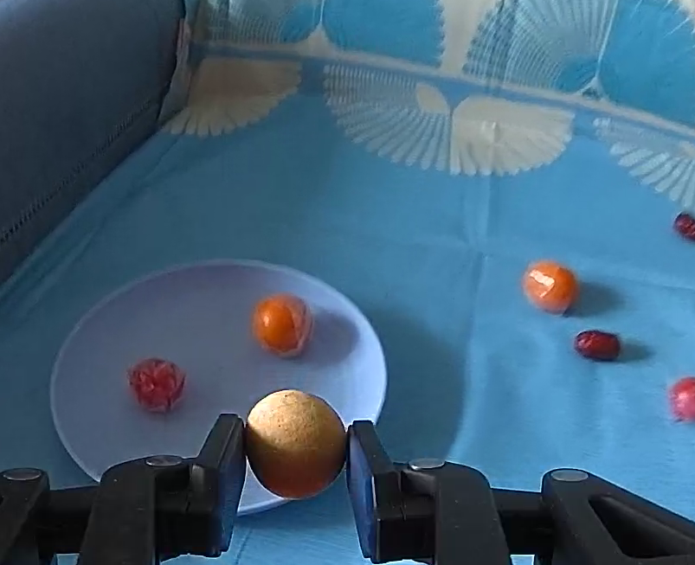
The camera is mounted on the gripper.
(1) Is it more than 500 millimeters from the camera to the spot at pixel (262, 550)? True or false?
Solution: False
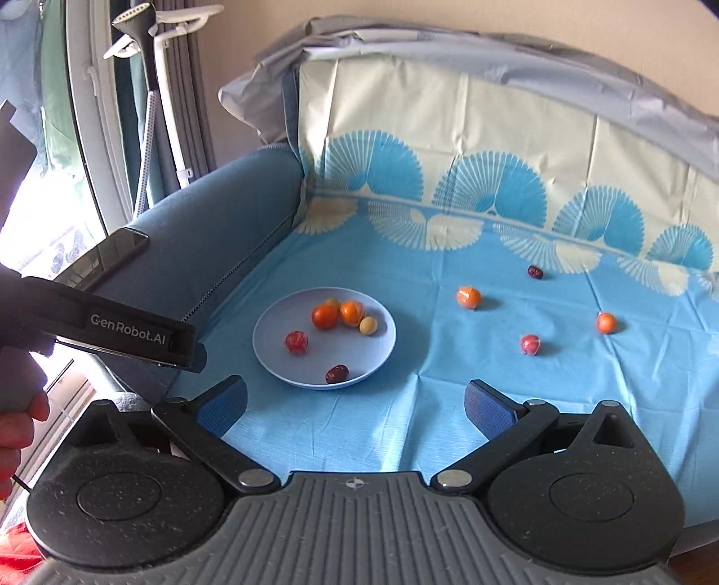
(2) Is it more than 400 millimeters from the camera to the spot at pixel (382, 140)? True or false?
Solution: True
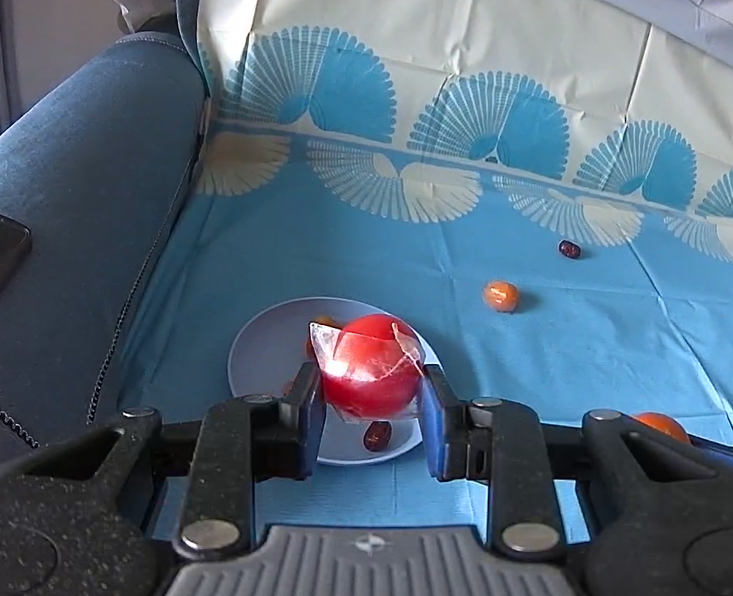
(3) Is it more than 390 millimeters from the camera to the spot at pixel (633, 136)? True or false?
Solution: True
